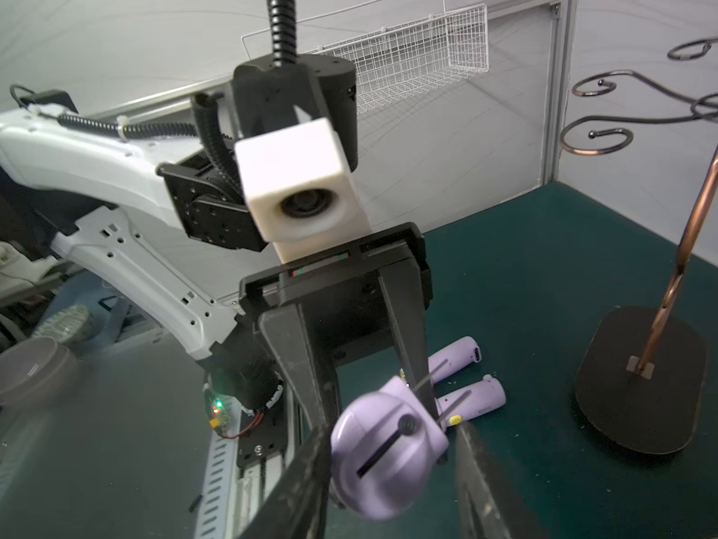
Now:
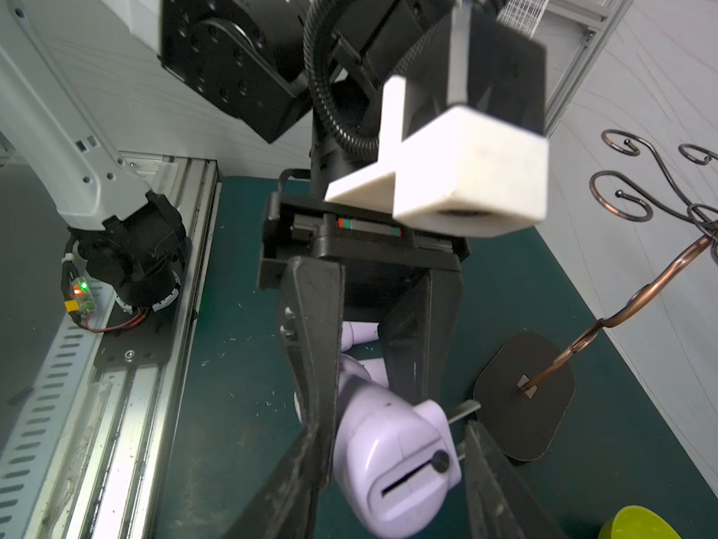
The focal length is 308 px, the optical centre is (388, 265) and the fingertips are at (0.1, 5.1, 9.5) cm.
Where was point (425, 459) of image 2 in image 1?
[393, 429]
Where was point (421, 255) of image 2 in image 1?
[369, 262]
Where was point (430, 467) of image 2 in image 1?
[402, 436]
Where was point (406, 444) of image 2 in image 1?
[364, 419]
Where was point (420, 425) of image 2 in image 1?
[378, 399]
